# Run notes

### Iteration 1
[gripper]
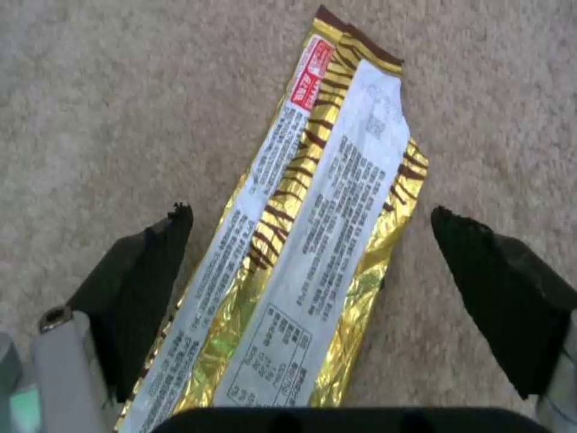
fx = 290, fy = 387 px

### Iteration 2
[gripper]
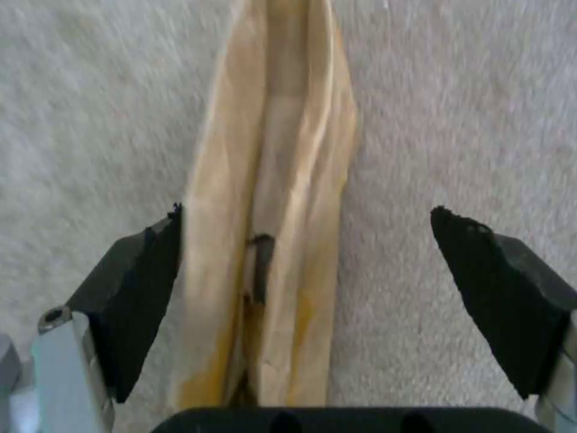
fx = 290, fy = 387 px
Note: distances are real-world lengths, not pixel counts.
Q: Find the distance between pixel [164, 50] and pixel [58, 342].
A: Roughly 5.0 inches
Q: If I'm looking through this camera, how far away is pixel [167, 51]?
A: Roughly 6.1 inches
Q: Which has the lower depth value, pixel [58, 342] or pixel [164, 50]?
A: Pixel [58, 342]
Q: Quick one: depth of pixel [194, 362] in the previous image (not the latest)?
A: Roughly 4.3 inches
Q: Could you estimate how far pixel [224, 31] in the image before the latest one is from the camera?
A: Roughly 6.0 inches
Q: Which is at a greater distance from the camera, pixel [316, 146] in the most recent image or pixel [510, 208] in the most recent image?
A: Pixel [510, 208] in the most recent image
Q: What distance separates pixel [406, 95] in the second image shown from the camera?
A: Roughly 6.7 inches
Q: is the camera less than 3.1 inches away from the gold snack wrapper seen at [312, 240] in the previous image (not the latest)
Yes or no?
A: No
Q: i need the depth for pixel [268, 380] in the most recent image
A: Roughly 4.4 inches
